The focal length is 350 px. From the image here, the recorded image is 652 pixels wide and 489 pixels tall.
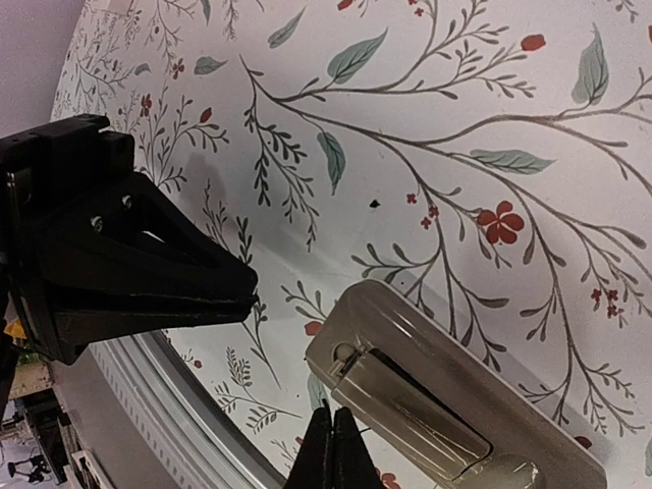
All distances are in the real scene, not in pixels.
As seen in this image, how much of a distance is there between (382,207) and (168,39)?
206 mm

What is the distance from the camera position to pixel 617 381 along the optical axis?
0.086 m

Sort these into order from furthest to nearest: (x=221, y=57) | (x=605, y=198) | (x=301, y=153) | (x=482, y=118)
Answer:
1. (x=221, y=57)
2. (x=301, y=153)
3. (x=482, y=118)
4. (x=605, y=198)

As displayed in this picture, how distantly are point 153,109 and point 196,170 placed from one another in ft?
0.253

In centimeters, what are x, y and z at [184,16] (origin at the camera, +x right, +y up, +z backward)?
(-10.1, 15.8, -19.5)

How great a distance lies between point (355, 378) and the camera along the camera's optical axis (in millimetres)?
110

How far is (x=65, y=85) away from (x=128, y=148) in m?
0.407

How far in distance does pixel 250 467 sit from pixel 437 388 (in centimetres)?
16.5

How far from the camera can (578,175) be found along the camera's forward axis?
0.303ft

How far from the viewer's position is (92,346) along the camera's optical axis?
0.328 metres

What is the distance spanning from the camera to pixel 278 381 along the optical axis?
170mm

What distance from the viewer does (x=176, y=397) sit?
0.232 m

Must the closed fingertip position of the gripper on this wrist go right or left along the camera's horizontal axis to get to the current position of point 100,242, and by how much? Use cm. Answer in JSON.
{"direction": "left", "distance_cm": 7.8}

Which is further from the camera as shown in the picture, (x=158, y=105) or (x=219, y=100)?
(x=158, y=105)

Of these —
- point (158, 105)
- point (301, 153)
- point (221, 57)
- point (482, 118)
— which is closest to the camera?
point (482, 118)

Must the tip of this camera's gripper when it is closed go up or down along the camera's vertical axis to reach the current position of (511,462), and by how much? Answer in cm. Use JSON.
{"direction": "down", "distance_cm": 2.1}

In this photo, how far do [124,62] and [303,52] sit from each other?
21.1 cm

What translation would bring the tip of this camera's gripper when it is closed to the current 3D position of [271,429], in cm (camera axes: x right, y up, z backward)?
(-3.4, -5.5, -8.4)

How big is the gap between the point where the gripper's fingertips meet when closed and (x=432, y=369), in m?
0.037

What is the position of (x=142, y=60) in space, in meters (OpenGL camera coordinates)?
(-0.150, 0.147, -0.228)

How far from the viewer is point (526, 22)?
9.4cm

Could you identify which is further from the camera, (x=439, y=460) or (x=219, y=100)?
(x=219, y=100)

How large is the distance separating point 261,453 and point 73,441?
2.208 feet

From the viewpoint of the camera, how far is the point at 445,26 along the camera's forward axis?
0.110m

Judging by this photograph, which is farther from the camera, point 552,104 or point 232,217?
point 232,217

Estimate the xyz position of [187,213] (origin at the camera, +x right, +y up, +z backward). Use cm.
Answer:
(-8.5, 1.7, -19.9)

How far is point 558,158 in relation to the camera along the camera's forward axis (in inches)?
3.75
